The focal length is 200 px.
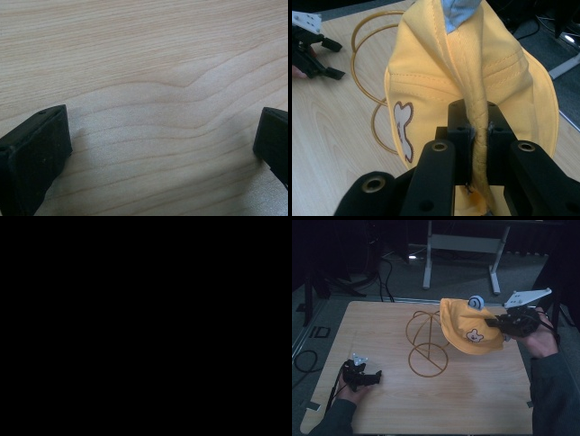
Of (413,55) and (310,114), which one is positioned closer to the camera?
(413,55)

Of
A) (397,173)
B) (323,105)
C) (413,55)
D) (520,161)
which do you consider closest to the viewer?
(520,161)

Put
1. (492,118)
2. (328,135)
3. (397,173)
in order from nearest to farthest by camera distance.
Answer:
(492,118)
(397,173)
(328,135)

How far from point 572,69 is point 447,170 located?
1.779m

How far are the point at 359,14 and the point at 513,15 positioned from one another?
1381mm

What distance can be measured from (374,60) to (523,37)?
149.6 cm

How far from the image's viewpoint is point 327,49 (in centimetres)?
52.3

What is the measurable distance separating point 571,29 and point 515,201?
2168 mm

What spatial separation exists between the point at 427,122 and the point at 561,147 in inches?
16.99

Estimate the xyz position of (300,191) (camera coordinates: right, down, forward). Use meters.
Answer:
(-0.229, 0.142, 0.351)

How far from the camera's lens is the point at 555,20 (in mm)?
1437

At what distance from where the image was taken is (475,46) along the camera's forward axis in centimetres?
8.7

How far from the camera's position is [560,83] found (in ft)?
4.473

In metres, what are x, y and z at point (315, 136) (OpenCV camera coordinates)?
(-0.234, 0.056, 0.401)

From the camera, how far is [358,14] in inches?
24.12

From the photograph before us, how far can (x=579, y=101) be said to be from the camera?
1287 mm

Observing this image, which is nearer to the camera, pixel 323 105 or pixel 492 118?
pixel 492 118

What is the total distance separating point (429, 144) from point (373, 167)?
1.116 ft

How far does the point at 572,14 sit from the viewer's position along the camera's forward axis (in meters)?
1.270

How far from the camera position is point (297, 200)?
0.343 meters

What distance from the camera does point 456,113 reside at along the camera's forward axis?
9.4cm

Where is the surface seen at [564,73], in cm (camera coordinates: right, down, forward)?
(97.1, -26.3, 139.9)

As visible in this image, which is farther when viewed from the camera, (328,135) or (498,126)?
(328,135)
